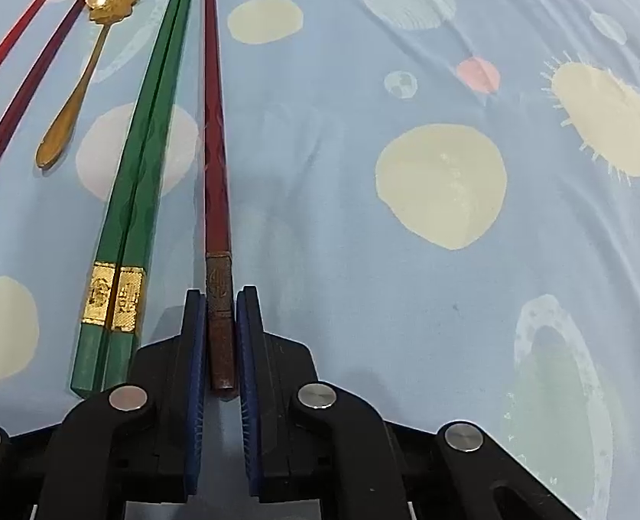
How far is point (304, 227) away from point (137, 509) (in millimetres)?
93

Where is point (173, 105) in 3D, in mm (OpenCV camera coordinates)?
(-53, -57, 162)

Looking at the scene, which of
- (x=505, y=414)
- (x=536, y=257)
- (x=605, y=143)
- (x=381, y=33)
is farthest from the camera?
(x=381, y=33)

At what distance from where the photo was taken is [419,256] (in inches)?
5.45

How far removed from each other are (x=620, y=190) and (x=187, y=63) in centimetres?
17.8

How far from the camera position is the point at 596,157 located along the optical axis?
0.16 metres

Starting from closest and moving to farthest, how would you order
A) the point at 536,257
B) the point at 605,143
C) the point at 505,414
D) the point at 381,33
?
the point at 505,414, the point at 536,257, the point at 605,143, the point at 381,33

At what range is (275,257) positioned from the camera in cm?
13.7

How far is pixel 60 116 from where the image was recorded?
15.7 centimetres

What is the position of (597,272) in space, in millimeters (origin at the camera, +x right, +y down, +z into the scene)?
(92, 8, 137)

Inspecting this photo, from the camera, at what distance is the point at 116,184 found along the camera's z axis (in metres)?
0.14

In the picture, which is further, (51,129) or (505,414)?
(51,129)

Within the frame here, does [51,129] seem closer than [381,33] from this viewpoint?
Yes

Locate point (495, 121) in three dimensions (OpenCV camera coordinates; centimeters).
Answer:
(6.7, -4.8, 16.3)

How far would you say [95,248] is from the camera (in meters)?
0.14

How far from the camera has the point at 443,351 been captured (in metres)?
0.13

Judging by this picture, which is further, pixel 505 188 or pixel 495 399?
pixel 505 188

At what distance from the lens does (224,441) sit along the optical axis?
11.3 cm

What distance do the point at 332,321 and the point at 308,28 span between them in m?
0.13

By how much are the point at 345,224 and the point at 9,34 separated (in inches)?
7.77

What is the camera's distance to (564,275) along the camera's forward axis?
0.14m

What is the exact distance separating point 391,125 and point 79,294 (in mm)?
117

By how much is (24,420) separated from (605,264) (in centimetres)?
18.4
